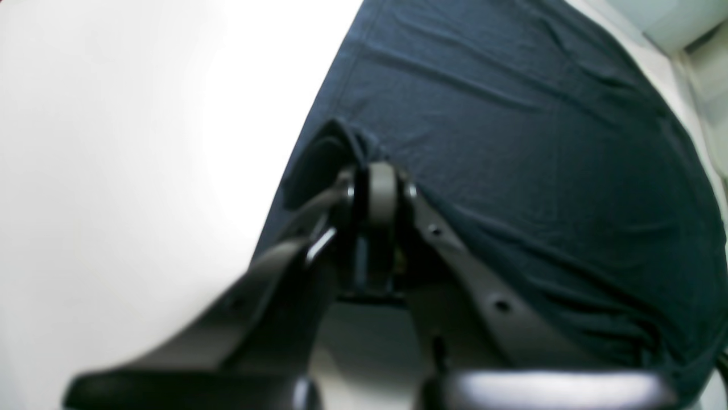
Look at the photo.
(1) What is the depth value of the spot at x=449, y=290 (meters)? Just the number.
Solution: 0.071
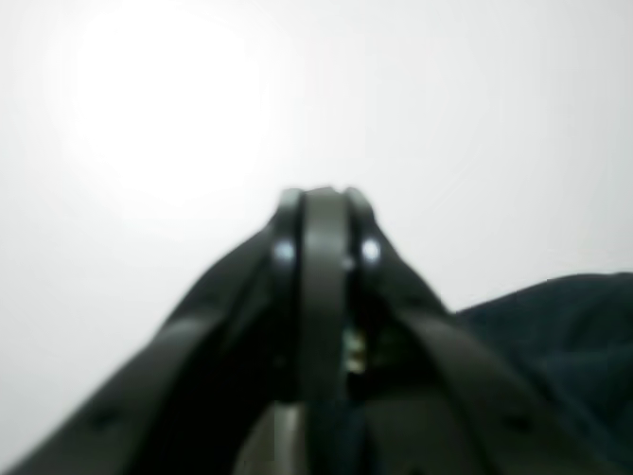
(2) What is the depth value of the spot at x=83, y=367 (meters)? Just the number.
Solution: 0.149
